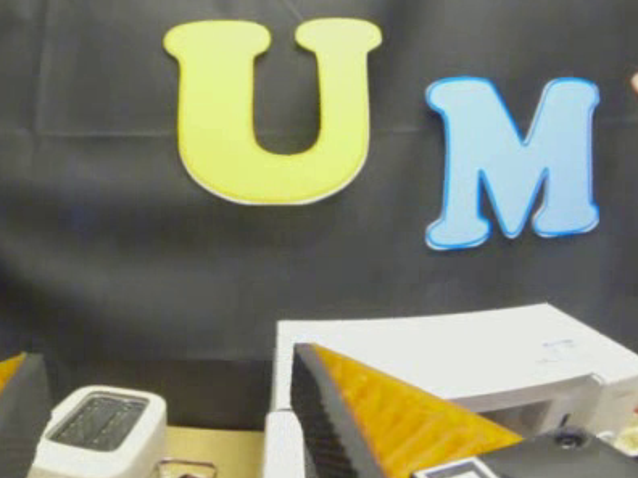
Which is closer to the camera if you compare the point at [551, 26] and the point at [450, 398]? The point at [450, 398].
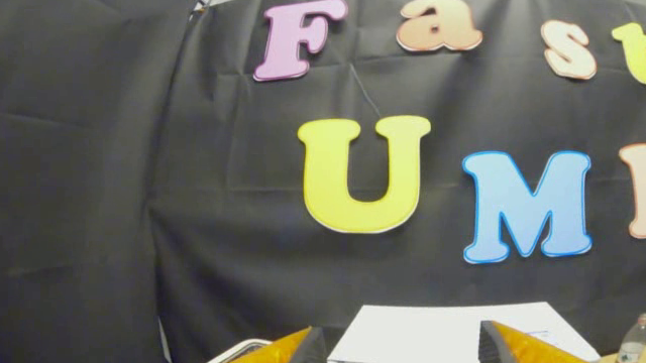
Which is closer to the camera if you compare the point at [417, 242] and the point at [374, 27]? The point at [417, 242].
